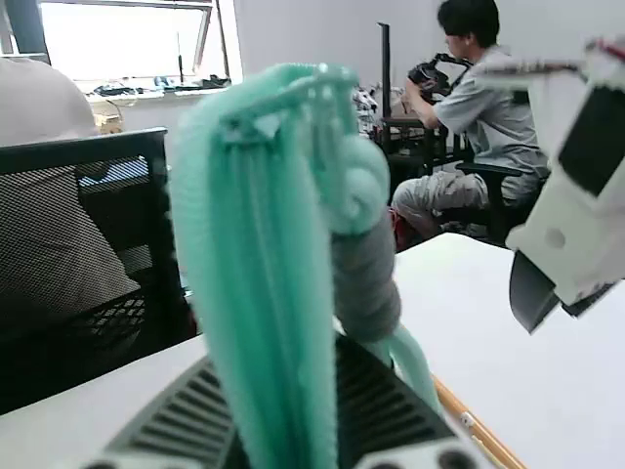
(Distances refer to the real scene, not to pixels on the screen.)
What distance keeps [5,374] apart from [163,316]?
0.236m

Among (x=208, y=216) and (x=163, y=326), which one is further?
(x=163, y=326)

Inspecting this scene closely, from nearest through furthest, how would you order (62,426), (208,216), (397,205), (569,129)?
(208,216)
(569,129)
(62,426)
(397,205)

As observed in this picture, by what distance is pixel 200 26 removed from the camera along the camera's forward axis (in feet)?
7.612

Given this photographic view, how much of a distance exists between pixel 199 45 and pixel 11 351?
2055mm

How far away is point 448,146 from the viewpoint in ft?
7.214

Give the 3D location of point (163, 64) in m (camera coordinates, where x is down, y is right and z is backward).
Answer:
(-0.856, -0.758, -2.237)

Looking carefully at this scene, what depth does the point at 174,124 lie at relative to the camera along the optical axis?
7.483 feet

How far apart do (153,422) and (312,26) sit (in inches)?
118.00

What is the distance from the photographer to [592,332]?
1.563 feet

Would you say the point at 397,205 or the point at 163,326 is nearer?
the point at 163,326

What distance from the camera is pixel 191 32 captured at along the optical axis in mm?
2310

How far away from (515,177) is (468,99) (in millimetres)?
355

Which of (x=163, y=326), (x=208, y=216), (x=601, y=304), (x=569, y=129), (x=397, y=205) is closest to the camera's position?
(x=208, y=216)

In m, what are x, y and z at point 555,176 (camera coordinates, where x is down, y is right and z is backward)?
(-0.024, 0.099, -0.181)

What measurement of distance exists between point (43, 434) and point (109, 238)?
0.375 meters

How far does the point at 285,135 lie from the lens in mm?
81

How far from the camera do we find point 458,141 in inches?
86.07

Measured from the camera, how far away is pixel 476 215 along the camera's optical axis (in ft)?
6.321

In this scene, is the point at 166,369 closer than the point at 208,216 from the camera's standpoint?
No

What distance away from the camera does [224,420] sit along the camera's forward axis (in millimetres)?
88

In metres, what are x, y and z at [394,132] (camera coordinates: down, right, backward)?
(-0.556, 0.439, -2.405)

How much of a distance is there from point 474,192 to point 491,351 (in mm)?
1537
